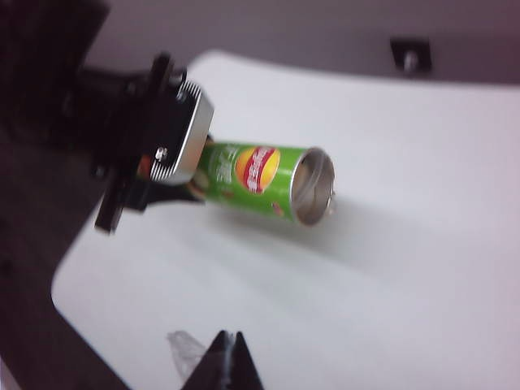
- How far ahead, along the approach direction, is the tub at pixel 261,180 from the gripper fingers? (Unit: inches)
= 8
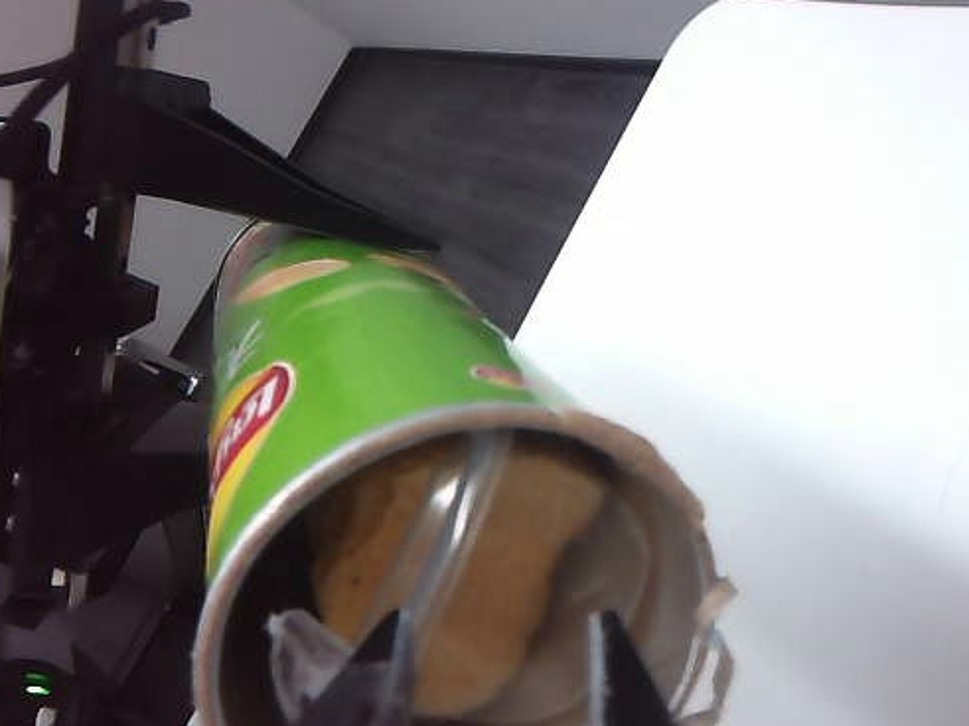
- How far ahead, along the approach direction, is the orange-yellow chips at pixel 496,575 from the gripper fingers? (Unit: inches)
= 1
